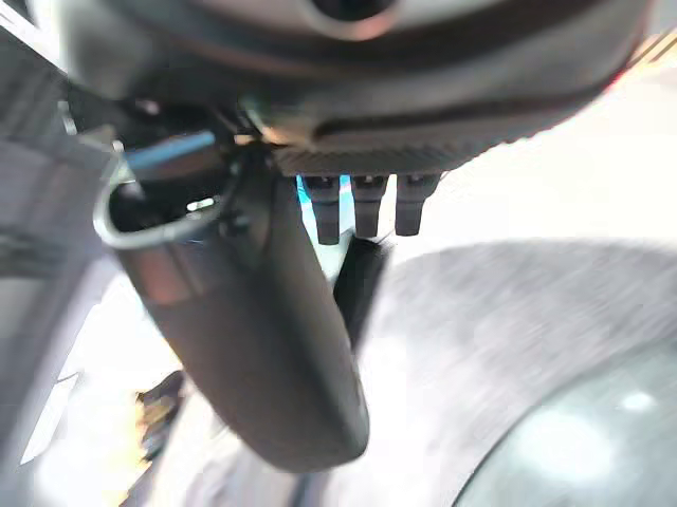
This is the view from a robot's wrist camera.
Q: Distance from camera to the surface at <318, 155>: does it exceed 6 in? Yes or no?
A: no
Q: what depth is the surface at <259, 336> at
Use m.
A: 0.066 m or so.
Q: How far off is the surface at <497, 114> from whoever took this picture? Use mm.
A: 52 mm or so.
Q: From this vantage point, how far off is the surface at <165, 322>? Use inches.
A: 2.5 in, roughly.
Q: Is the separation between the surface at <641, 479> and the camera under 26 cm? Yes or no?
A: yes
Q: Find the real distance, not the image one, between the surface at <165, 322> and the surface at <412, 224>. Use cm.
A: Around 9.7 cm.
